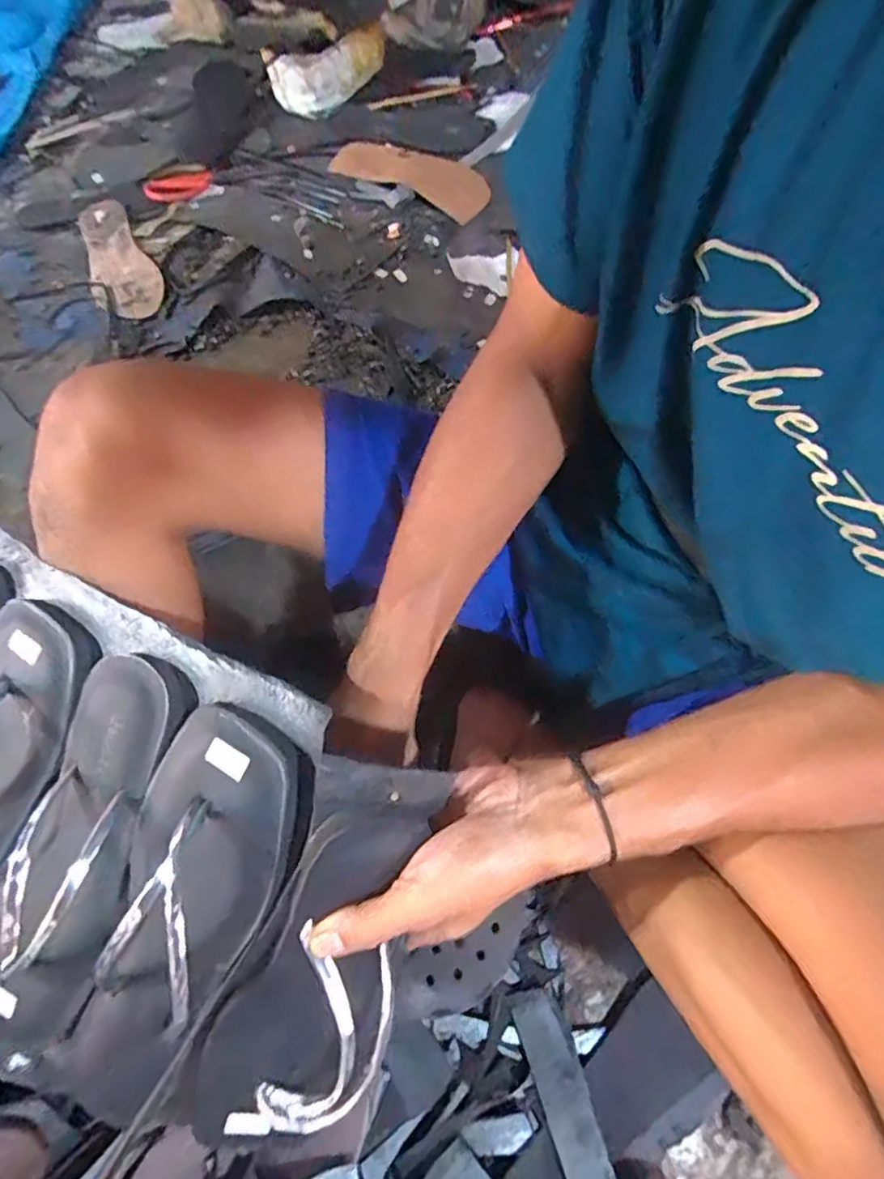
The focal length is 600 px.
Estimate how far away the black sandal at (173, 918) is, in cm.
31.2
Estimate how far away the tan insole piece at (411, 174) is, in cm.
94.6
